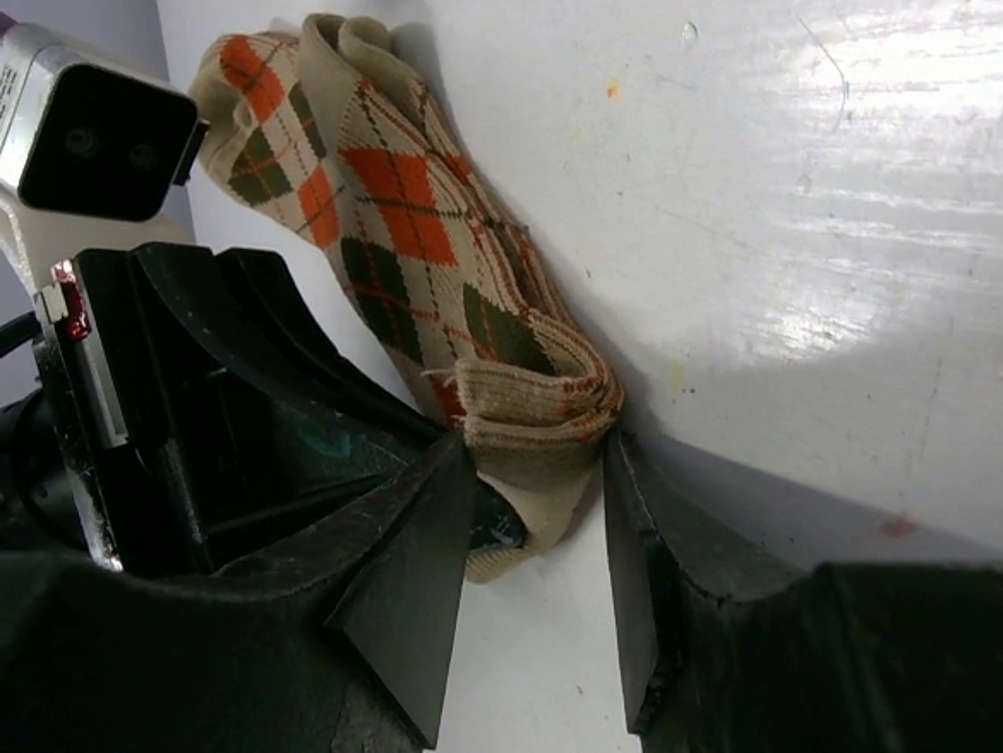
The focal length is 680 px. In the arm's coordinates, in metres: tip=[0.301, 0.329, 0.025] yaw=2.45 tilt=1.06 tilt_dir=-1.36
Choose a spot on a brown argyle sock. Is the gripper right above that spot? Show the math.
Brown argyle sock: pixel (330, 141)
Spot straight below the gripper: (591, 430)
Error right in the image ≈ -0.097 m
Error up in the image ≈ 0.065 m
Image right, in the arm's axes = (cos(yaw), sin(yaw)) = (cos(2.45), sin(2.45)) = (-0.770, 0.638)
Image up, in the arm's axes = (-sin(yaw), cos(yaw)) = (-0.638, -0.770)
Move = error right × image right + error up × image up = -0.097 × (-0.770, 0.638) + 0.065 × (-0.638, -0.770) = (0.033, -0.112) m
New position = tip + move = (0.301, 0.329) + (0.033, -0.112) = (0.334, 0.217) m
Length of the move = √(0.033² + (-0.112)²) = 0.117 m
Lined up (within 0.02 m)? 0.117 ≥ 0.02, so no
